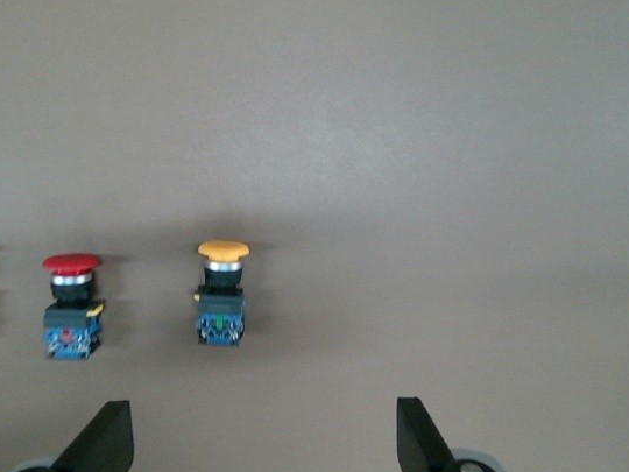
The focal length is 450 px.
> i need the depth for the spot at pixel (260, 335)
Use cm. Round it. Tell me briefly.
Estimated at 38 centimeters.
> i need the depth for the spot at pixel (480, 302)
Use cm. Round it. Tell me briefly.
Estimated at 39 centimeters.
> i need the depth for the spot at pixel (132, 279)
Use cm. Round it. Tell me briefly.
Estimated at 36 centimeters.
> i need the depth for the spot at pixel (290, 96)
Use cm. Round it. Tell me briefly.
Estimated at 36 centimeters.
> i need the depth for the spot at pixel (394, 302)
Use cm. Round it. Tell me briefly.
Estimated at 39 centimeters.
